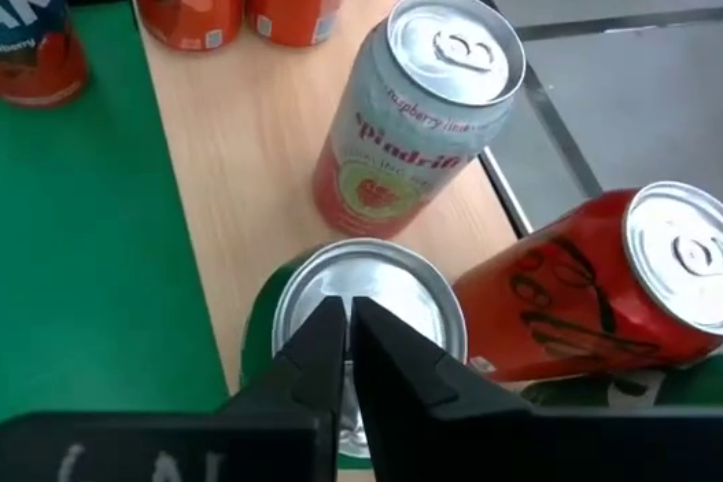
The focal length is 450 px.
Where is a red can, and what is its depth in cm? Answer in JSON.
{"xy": [619, 293], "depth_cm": 14.7}
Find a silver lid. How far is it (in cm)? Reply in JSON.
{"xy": [689, 242], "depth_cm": 14.9}
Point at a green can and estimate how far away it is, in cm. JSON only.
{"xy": [709, 383], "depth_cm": 14.3}
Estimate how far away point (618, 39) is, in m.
1.761
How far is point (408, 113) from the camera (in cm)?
16.0
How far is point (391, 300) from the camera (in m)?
0.117
